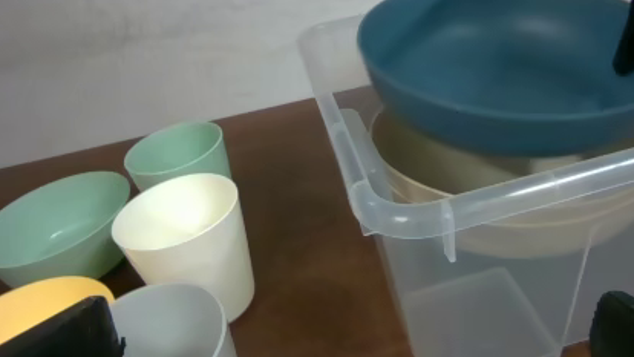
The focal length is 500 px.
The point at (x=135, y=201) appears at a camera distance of 13.3 inches.
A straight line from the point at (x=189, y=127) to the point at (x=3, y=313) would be 7.2 inches long.
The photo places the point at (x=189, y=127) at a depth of 16.9 inches.
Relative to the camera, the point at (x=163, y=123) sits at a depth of 24.9 inches.
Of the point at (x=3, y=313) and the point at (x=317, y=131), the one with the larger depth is the point at (x=317, y=131).
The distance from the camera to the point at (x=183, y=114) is 24.8 inches.
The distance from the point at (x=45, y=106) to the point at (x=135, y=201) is 13.8 inches.
